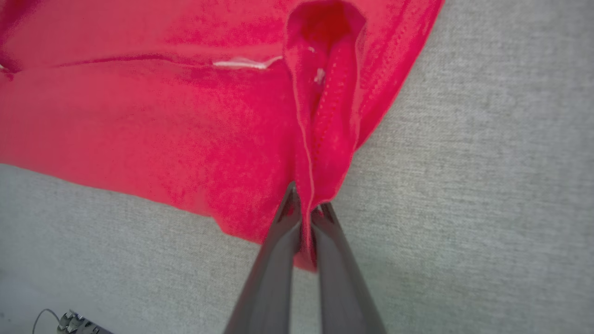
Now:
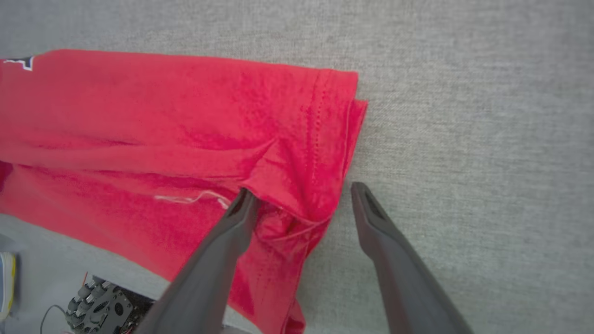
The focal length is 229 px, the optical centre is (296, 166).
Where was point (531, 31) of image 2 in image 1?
[501, 167]
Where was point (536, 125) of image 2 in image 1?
[497, 259]
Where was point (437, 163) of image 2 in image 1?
[402, 282]
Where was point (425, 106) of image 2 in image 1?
[394, 229]
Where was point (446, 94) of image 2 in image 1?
[413, 220]
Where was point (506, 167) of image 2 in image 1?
[465, 294]
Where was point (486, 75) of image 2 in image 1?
[453, 207]
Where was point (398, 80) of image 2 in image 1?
[369, 201]
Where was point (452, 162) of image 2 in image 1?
[416, 283]
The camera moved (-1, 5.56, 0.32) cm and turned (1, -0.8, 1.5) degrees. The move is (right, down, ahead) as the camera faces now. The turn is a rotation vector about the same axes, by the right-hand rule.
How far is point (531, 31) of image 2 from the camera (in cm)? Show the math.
In image 1: (501, 167)
Lens distortion: too large to triangulate
Depth by eye: about 8.8 cm
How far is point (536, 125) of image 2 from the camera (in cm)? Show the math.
In image 1: (497, 259)
Lens distortion: too large to triangulate
Depth by eye: about 8.8 cm
